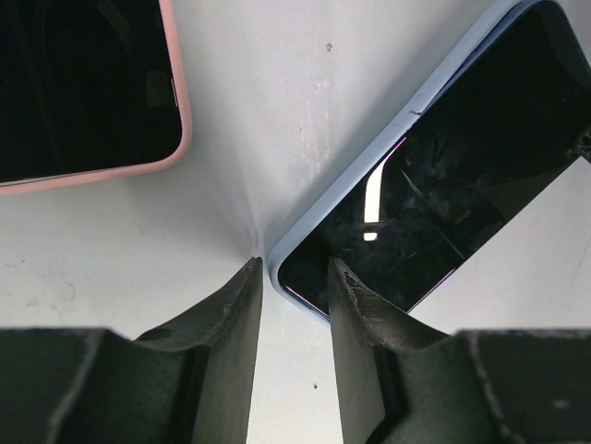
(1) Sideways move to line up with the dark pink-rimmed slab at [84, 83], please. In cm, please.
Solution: 6.0 to the left
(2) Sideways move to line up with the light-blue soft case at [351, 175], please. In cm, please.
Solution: 2.3 to the right
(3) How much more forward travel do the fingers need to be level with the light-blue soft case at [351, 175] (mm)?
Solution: 26
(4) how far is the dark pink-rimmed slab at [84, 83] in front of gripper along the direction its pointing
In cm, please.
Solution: 1.6
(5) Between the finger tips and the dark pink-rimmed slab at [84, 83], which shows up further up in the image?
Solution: the dark pink-rimmed slab at [84, 83]
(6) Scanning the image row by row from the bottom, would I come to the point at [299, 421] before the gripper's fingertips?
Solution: yes
